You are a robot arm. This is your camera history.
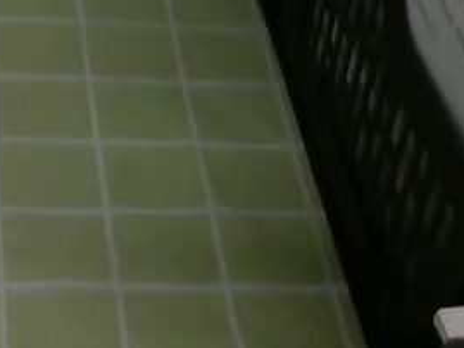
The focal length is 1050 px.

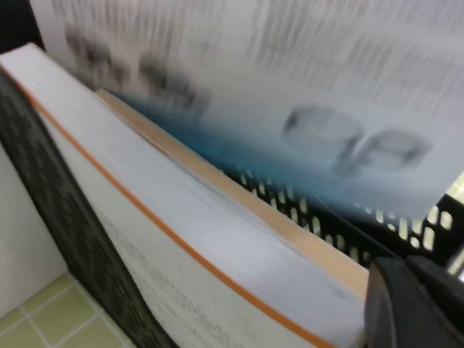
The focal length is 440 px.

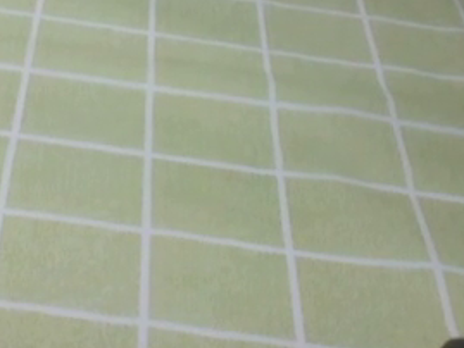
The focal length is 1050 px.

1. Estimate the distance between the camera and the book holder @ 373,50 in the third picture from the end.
46.7cm
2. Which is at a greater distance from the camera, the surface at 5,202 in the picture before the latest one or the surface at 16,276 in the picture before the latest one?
The surface at 16,276 in the picture before the latest one
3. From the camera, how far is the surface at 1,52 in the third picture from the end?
52.9cm
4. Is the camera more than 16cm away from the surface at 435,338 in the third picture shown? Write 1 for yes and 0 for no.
1
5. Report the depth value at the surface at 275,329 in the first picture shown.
46.0cm
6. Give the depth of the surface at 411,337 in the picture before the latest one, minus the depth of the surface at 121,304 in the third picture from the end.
-37.1cm
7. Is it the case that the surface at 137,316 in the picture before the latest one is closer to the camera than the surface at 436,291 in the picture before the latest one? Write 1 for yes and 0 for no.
0
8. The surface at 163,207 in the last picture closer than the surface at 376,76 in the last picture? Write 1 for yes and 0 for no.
1
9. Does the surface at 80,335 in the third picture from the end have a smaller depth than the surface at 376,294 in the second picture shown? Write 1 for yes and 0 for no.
0
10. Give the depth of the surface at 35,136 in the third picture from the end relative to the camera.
49.8cm
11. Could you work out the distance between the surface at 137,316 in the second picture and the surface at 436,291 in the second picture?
25.5cm
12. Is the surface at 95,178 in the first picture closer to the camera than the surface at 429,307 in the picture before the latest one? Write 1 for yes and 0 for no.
0
